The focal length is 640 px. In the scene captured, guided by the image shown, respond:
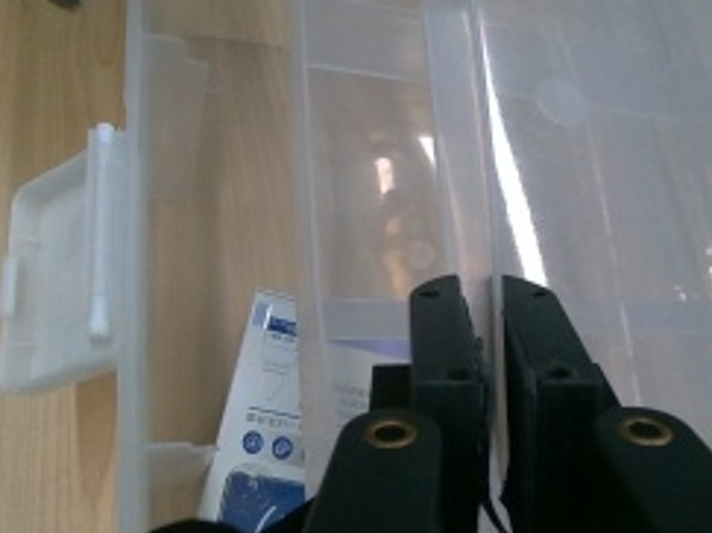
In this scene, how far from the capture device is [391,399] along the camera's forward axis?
8.9 centimetres

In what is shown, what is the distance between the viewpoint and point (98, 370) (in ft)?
0.598

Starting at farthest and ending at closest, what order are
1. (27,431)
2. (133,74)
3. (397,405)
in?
(27,431) → (133,74) → (397,405)

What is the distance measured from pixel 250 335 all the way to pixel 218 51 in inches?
6.45

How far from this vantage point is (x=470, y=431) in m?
0.078

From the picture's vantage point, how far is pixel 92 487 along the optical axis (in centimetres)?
24.0

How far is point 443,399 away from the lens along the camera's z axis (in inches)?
3.11

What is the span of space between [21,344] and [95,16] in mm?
187

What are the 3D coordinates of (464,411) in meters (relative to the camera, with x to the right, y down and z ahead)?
(0.014, 0.018, 0.078)

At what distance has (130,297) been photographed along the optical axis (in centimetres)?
17.3

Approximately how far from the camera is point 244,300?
0.284 m

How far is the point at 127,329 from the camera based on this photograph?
0.171m

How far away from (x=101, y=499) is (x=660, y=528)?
0.229 meters

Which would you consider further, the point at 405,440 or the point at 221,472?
the point at 221,472

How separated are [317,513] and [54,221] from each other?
0.180 meters

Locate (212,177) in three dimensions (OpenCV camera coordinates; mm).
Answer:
(-65, -41, 302)

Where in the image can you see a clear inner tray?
(566, 153)

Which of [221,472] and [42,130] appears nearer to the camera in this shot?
[221,472]
